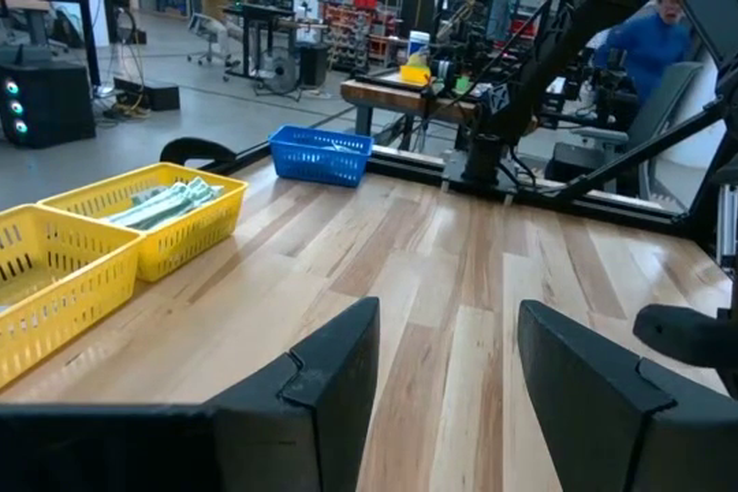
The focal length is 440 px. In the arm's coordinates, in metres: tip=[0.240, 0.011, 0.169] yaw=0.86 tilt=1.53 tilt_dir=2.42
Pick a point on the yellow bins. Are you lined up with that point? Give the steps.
Yellow bins: at (103, 239)
Where the gripper would land if it went straight down: below the image
Offset right in the image ≈ -0.244 m
Offset up in the image ≈ 0.236 m
Image right, in the arm's axes = (cos(yaw), sin(yaw)) = (cos(0.86), sin(0.86)) = (0.652, 0.758)
Image up, in the arm's axes = (-sin(yaw), cos(yaw)) = (-0.758, 0.652)
Move = offset right × image right + offset up × image up = -0.244 × (0.652, 0.758) + 0.236 × (-0.758, 0.652) = (-0.338, -0.031) m
New position = tip + move = (0.240, 0.011) + (-0.338, -0.031) = (-0.098, -0.020) m
Distance to move = √((-0.338)² + (-0.031)²) = 0.339 m
Lined up (within 0.02 m)? 0.339 ≥ 0.02, so no
